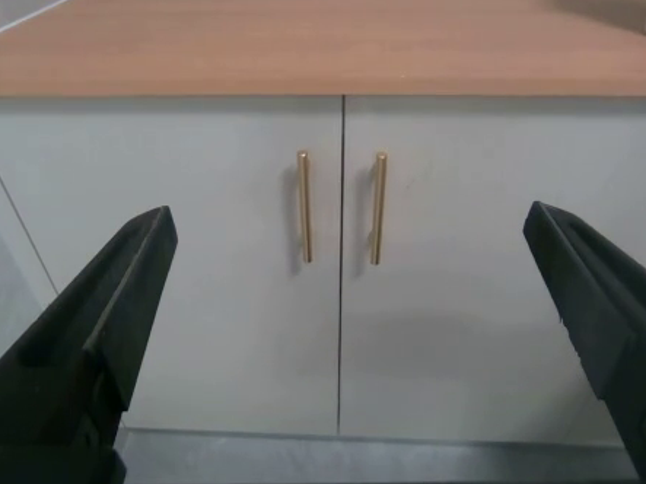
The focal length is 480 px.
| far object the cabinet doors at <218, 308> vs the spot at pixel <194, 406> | The spot at pixel <194, 406>. |
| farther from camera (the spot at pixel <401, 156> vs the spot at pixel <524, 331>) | The spot at pixel <524, 331>. |
